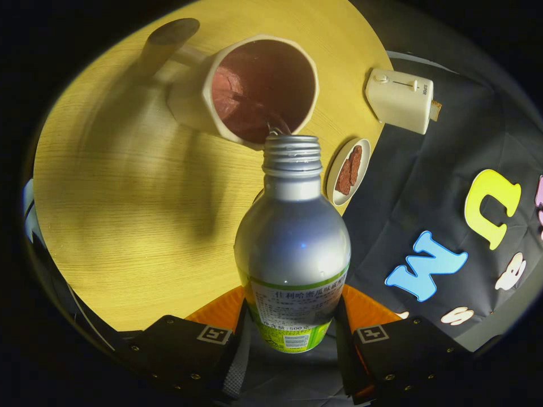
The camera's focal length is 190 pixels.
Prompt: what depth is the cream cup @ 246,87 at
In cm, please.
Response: Roughly 14.5 centimeters from the viewpoint.

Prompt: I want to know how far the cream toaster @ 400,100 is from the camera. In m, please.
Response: Looks like 0.263 meters.

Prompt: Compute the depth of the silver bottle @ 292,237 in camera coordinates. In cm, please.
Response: The camera is 7.4 centimeters from the silver bottle @ 292,237.

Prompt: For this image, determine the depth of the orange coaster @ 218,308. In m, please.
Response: It's roughly 0.098 meters from the lens.

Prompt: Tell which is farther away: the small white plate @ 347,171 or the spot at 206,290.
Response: The small white plate @ 347,171 sits farther back.

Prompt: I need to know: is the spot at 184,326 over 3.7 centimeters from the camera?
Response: Yes.

